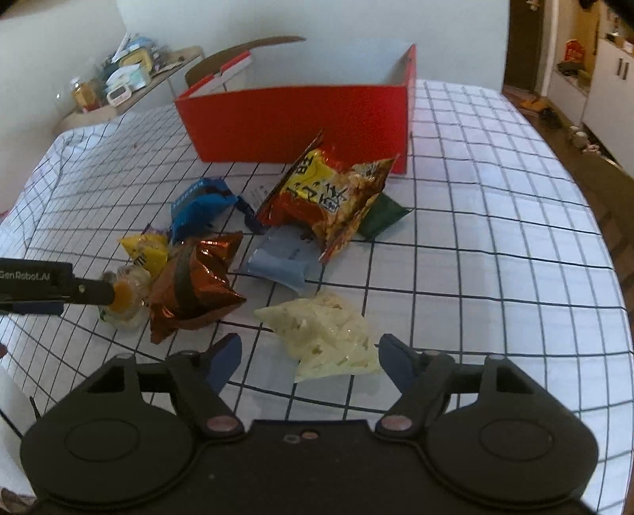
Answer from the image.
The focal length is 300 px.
In camera-relative terms, what left/right, up/down and forward/back movement carries the red-yellow chip bag @ <320, 193> to the position of the red box @ <267, 102>?
a: right by 0.052 metres, up by 0.116 metres and forward by 0.051 metres b: right by 0.052 metres, down by 0.116 metres and forward by 0.051 metres c: left by 0.052 metres, down by 0.116 metres and forward by 0.051 metres d: left by 0.052 metres, up by 0.116 metres and forward by 0.051 metres
Answer:
d
Based on the photo, is the blue packet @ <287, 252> too wide to grip with fingers that open to 0.03 metres?
a: No b: Yes
Answer:
b
Looking at the picture, is the red box @ <267, 102> down or up from the blue packet? Just say which.
a: up b: down
Answer:
a
